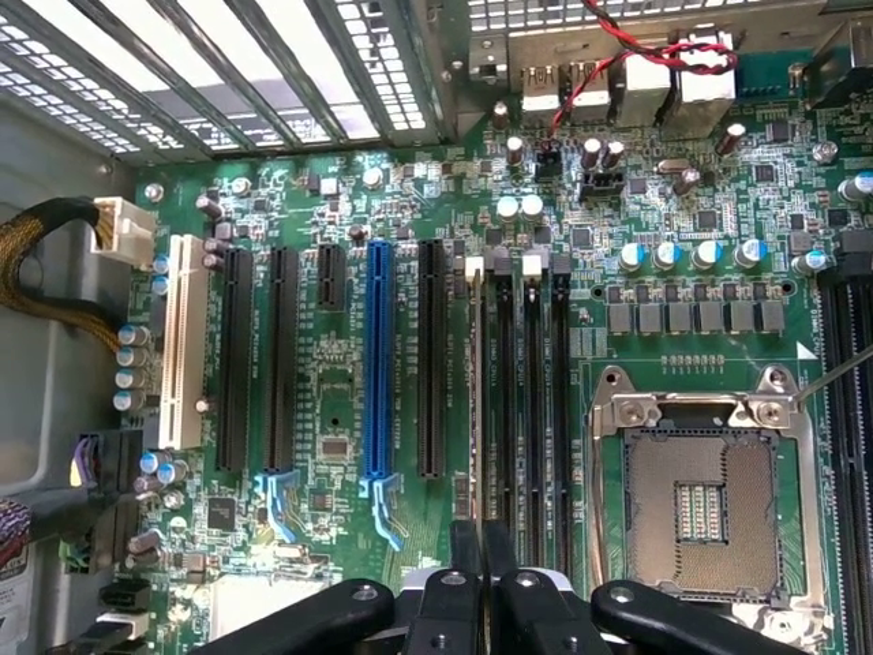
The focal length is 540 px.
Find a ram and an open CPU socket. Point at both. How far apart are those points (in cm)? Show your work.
Ram: pixel (476, 396), depth ≈ 20.3 cm
Open CPU socket: pixel (703, 512), depth ≈ 18.8 cm
Offset in the image plane ≈ 8.8 cm
Depth offset = 20.3 - 18.8 = 1.5 cm
Straight-line distance = √(offset in the image plane² + depth offset²) = √(8.8² + 1.5²) = 8.9 cm
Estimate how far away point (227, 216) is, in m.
0.23
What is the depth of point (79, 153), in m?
0.22
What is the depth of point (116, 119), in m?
0.20
